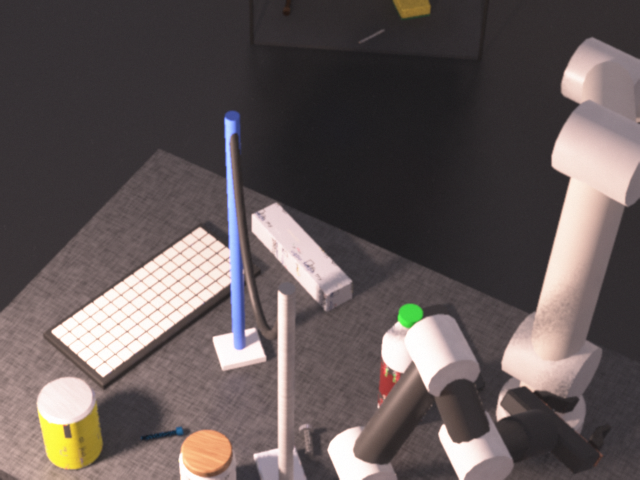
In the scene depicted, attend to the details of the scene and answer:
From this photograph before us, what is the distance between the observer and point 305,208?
3.179 m

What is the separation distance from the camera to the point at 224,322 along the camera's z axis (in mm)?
2190

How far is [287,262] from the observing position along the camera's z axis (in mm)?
2248

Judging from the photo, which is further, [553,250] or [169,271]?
[169,271]

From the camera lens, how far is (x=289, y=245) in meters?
2.242

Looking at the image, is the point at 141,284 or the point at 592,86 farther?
the point at 141,284

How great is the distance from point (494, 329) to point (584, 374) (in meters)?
0.246

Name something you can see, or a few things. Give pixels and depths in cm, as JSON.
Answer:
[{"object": "can", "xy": [70, 422], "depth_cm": 193.8}, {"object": "bolt", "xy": [307, 433], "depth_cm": 204.8}]

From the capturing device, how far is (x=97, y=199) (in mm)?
3185

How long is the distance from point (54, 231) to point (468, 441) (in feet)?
5.228

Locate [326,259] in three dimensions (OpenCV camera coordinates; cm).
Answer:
(0.9, 2.8, 222.4)

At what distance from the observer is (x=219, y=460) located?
1.909m

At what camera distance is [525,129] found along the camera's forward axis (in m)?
3.353

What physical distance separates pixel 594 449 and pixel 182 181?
33.02 inches

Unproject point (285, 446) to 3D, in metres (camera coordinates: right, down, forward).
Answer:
(-0.043, 0.257, 1.914)

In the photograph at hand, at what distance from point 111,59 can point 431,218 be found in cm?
85.2

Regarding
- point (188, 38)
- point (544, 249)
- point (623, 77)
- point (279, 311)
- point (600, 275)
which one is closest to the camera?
point (279, 311)

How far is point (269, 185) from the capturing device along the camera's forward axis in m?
3.222
